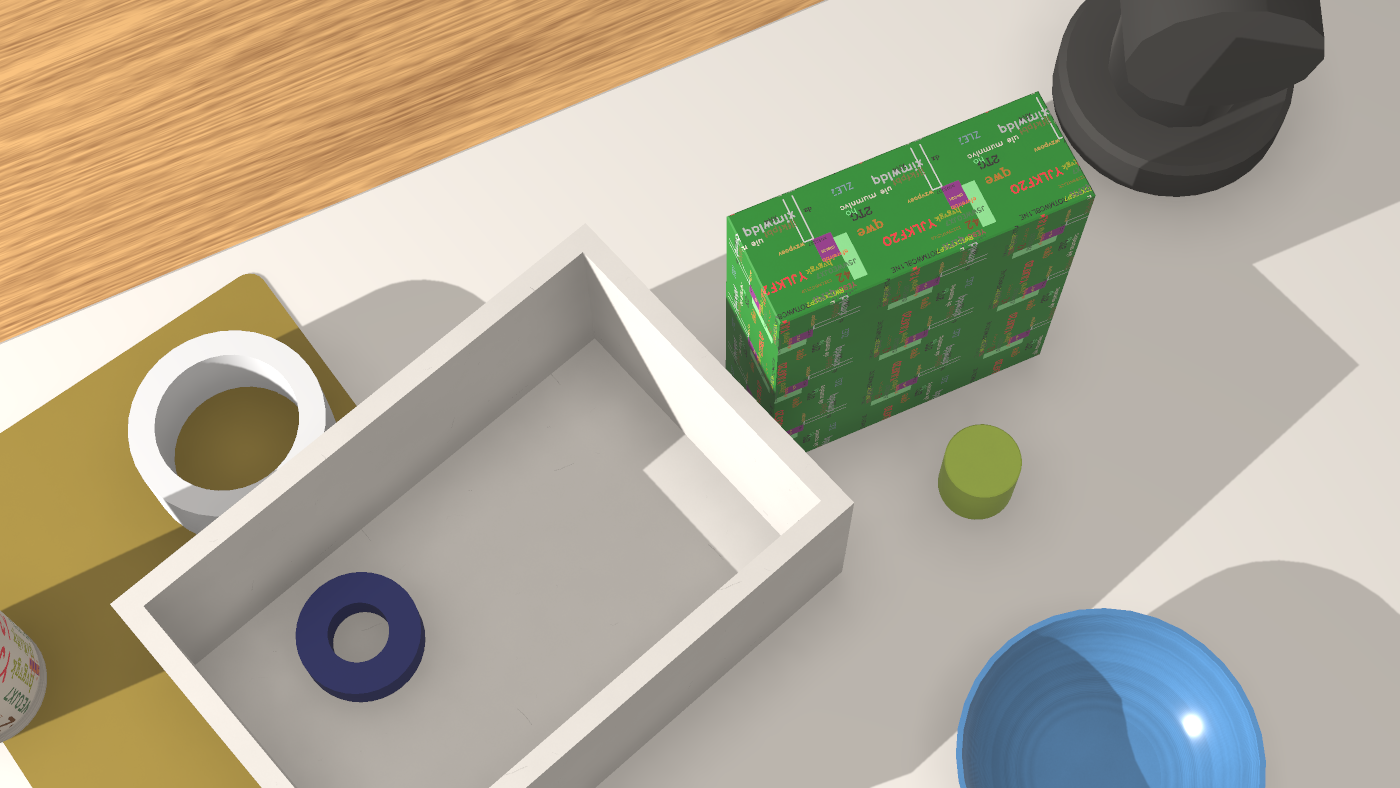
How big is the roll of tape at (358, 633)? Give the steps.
Actual size ≈ 6.9 cm
Edge pixels: (331, 579), (389, 694)
Size in pixels = sqrt((389 - 331)^2 + (694 - 579)^2) = 129 px
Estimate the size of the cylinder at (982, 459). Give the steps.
Actual size ≈ 5.2 cm
Edge pixels: (964, 517), (994, 426)
Size in pixels = sqrt((994 - 964)^2 + (517 - 426)^2) = 96 px
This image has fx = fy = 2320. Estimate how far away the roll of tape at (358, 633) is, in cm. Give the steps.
Depth = focal length * actual size / size in pixels = 2320 * 6.9 / 129 = 124.1 cm
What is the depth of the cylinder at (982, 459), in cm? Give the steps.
Depth = focal length * actual size / size in pixels = 2320 * 5.2 / 96 = 125.7 cm
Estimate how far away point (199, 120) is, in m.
2.320
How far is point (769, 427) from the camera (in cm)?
113.9
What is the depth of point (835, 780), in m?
1.200
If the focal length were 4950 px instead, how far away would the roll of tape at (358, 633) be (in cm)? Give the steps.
Depth = focal length * actual size / size in pixels = 4950 * 6.9 / 129 = 264.8 cm
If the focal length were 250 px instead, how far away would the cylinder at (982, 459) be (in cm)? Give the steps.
Depth = focal length * actual size / size in pixels = 250 * 5.2 / 96 = 13.5 cm
